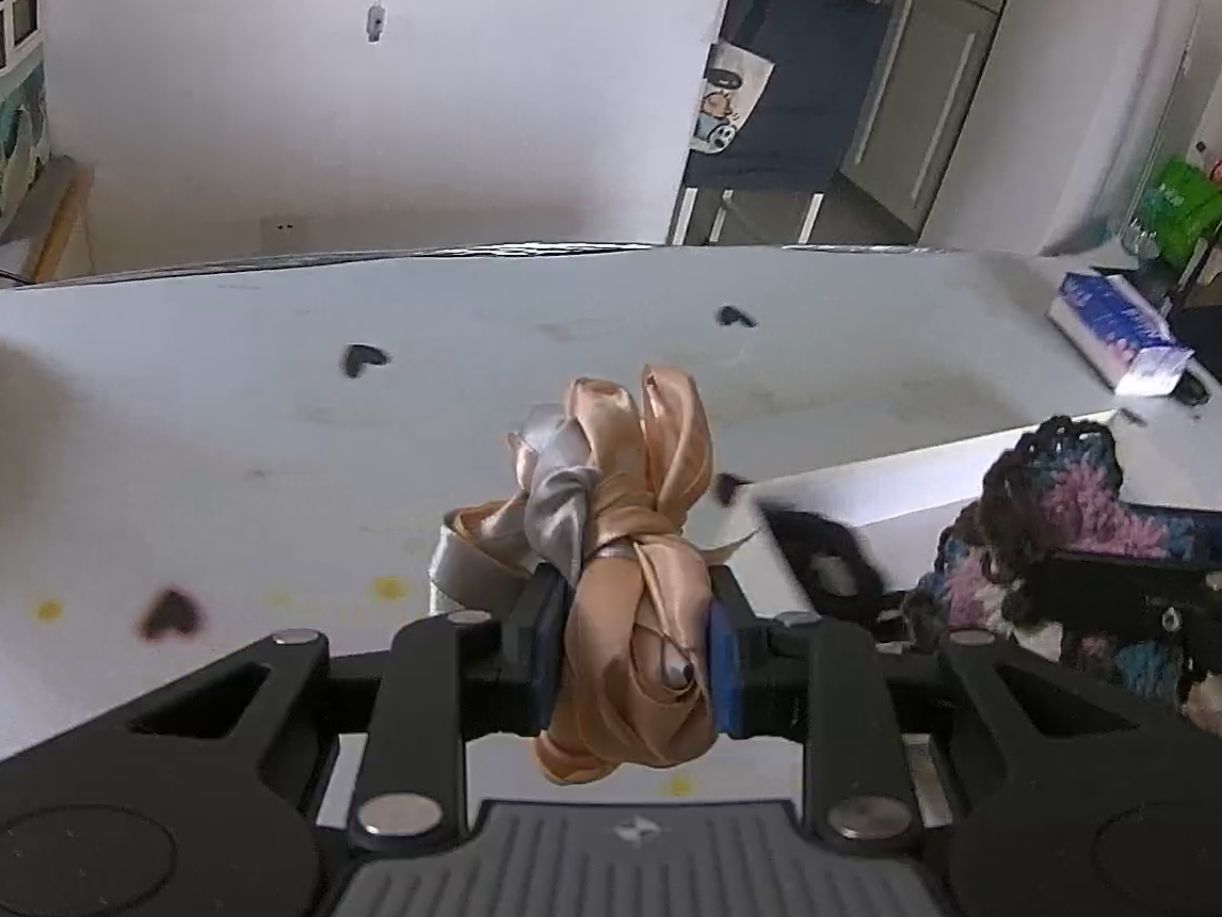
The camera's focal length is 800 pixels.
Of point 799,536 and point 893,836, point 893,836 is higher.
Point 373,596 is 0.0 cm above the work surface.
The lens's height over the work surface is 29.1 cm.
